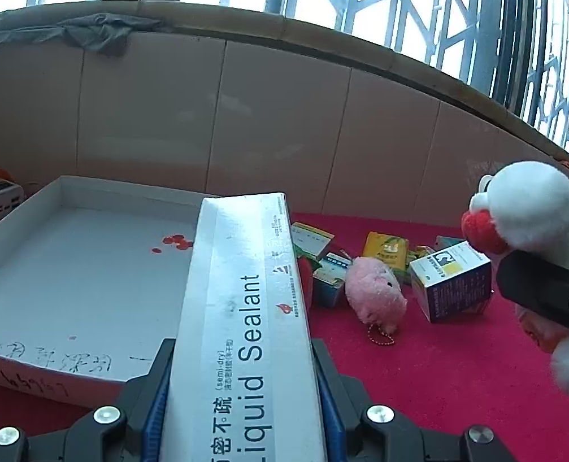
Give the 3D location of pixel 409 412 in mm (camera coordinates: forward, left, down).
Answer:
(223, -98, 132)

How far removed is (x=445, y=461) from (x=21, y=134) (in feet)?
1.848

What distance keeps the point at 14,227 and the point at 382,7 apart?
857 millimetres

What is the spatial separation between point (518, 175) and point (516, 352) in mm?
332

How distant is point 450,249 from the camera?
0.356 metres

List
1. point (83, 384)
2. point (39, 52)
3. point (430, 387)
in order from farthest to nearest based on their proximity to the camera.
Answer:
1. point (39, 52)
2. point (430, 387)
3. point (83, 384)

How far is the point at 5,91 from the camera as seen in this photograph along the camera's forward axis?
351 mm

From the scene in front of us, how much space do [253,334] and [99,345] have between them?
16.8 centimetres

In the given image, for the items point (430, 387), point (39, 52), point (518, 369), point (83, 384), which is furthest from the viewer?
point (39, 52)

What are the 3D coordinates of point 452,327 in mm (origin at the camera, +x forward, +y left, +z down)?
(341, -188, 102)

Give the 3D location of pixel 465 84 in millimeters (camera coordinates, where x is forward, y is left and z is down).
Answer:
(630, -395, -317)

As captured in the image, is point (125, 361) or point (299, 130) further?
point (299, 130)

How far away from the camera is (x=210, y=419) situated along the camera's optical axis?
7.9 centimetres

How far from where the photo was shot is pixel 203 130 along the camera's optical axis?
47.7 centimetres

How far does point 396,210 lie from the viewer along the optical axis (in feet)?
2.090

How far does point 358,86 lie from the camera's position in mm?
520

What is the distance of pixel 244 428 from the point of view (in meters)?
0.077

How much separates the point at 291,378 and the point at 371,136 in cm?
53.2

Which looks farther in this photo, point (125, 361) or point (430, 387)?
point (430, 387)

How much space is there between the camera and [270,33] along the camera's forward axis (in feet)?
1.562

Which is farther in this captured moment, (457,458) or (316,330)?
(316,330)

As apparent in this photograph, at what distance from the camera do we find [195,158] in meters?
0.490

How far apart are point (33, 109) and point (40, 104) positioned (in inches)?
0.57
